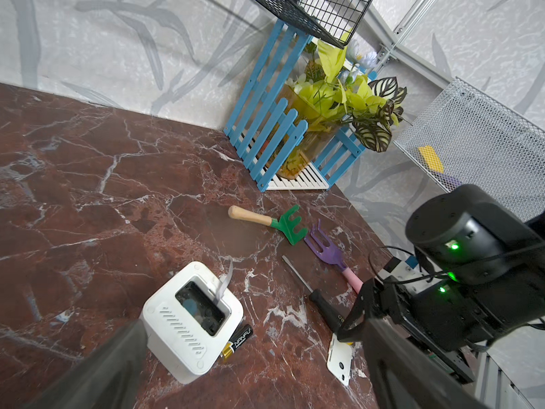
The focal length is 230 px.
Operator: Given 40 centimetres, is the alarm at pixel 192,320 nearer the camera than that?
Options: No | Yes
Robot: Yes
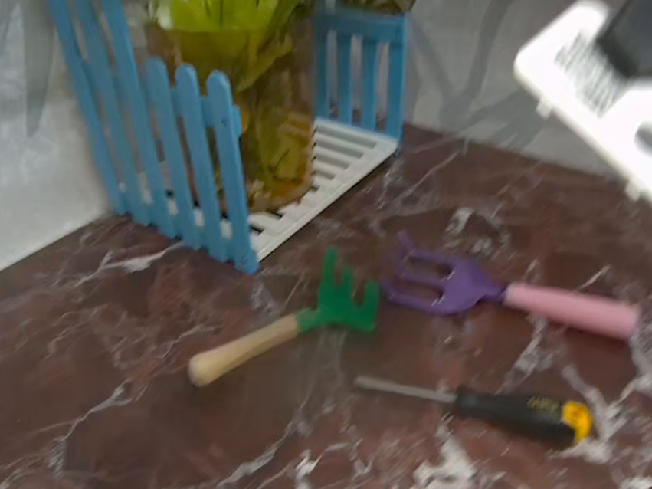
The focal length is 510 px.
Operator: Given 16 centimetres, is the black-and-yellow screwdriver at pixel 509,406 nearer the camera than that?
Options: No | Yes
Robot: No
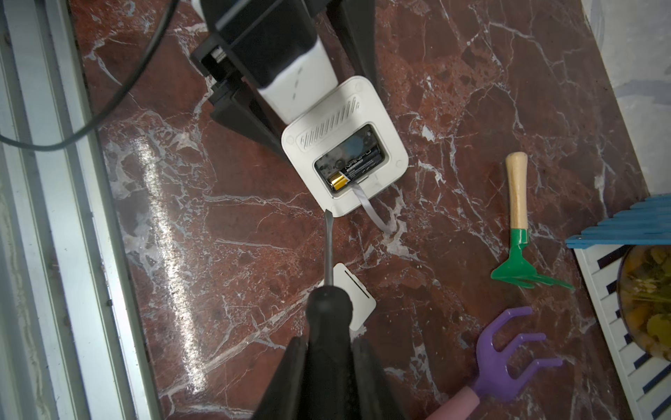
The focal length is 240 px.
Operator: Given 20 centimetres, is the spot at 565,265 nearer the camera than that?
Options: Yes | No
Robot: No
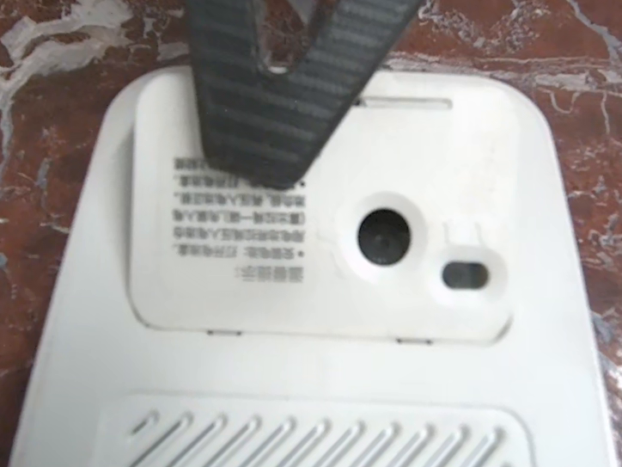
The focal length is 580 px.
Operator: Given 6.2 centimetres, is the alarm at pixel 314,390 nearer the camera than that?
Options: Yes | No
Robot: No
